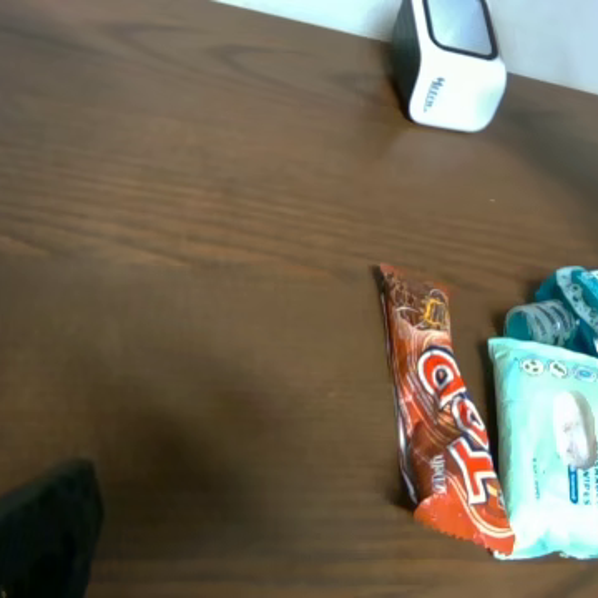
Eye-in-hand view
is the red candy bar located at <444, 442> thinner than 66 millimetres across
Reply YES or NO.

YES

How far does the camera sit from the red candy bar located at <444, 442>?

268 millimetres

